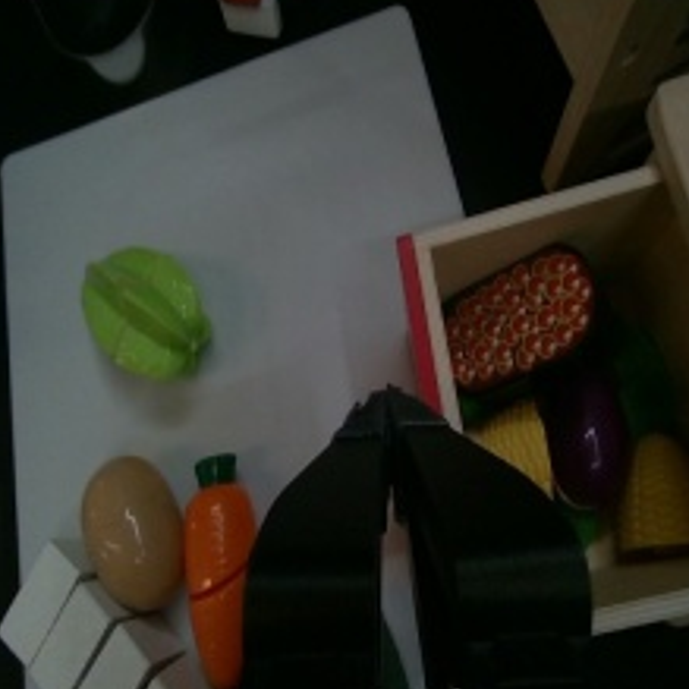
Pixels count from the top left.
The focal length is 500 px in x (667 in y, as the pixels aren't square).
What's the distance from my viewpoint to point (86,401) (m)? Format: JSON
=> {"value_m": 0.283}
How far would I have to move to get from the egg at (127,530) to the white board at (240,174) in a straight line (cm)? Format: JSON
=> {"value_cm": 16.7}
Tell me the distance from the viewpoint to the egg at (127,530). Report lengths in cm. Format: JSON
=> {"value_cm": 23.1}
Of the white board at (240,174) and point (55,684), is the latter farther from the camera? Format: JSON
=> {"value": false}
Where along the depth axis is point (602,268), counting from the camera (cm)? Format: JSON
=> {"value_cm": 23.2}
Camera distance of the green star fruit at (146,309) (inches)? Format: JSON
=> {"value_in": 9.8}
